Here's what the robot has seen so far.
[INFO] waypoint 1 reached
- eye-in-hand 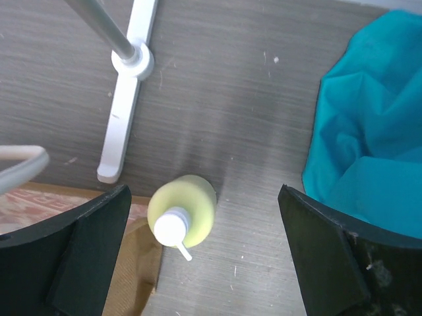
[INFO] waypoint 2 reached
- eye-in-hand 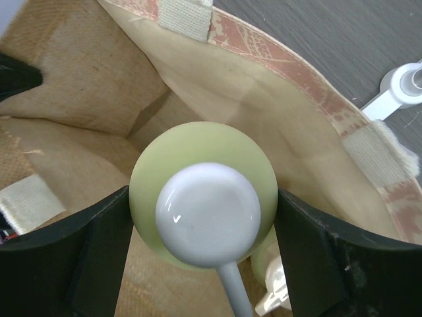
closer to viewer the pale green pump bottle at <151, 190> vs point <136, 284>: the pale green pump bottle at <151, 190>
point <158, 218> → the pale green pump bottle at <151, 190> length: 2.0 cm
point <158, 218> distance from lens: 10.1 cm
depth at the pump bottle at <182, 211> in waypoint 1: 25.7 cm
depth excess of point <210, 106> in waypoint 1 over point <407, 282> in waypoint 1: 34.0 cm
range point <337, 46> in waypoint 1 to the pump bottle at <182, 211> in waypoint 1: 33.7 cm
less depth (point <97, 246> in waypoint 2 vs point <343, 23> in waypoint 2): point <97, 246> in waypoint 2
